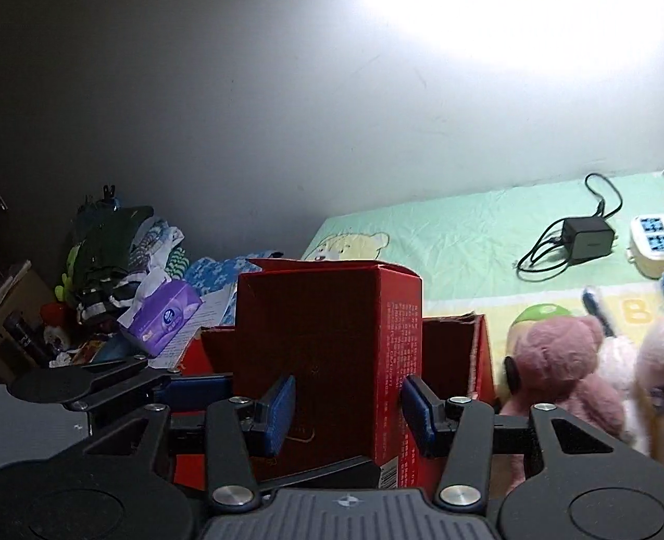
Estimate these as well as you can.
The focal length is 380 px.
Prompt: Which one is more in the foreground, the point at [204, 205] or the point at [601, 197]?
A: the point at [204, 205]
B: the point at [601, 197]
Response: B

Prompt: Depth of the point at [644, 365] from the viewer?
A: 5 cm
B: 10 cm
C: 41 cm
D: 20 cm
Response: D

Prompt: What's the length of the vector from the point at [144, 155] to the point at [294, 80]?
A: 45 cm
B: 26 cm
Response: A

Prompt: What's nearer the camera in this picture, the point at [166, 292] or the point at [144, 155]?
A: the point at [166, 292]
B: the point at [144, 155]
Response: A

